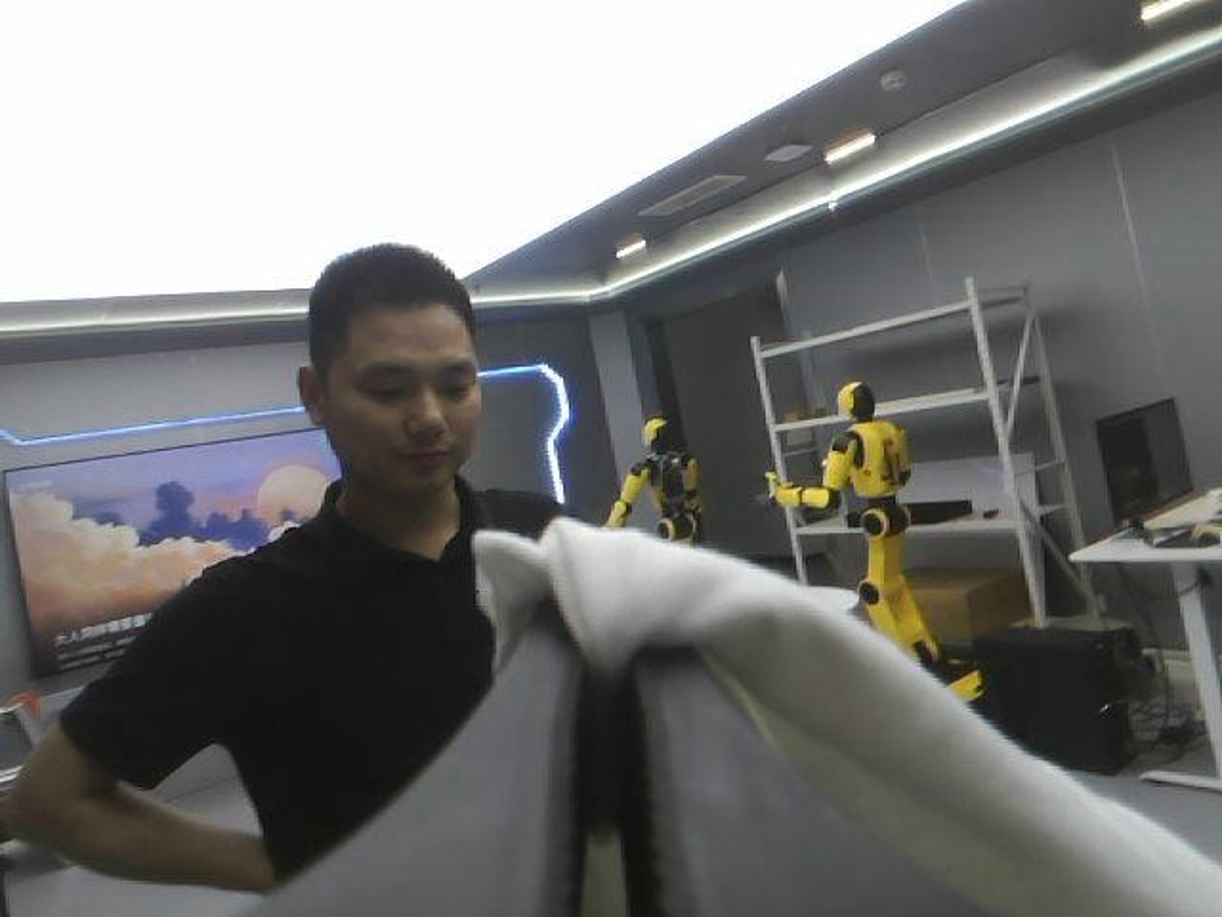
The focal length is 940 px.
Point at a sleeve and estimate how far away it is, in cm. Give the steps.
Location: (163, 702)
Opposite edges: (129, 646), (225, 737)
Size in the image = √((225 − 129)² + (737 − 646)²) = 132 px
Physical size ≈ 13.2 cm
Depth = focal length × physical size / size in the image = 940 × 13.2 / 132 = 94.0 cm
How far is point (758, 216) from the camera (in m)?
6.299
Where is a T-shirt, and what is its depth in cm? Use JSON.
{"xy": [325, 654], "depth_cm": 94.8}
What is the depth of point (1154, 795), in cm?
308.4
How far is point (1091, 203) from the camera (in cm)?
504.9
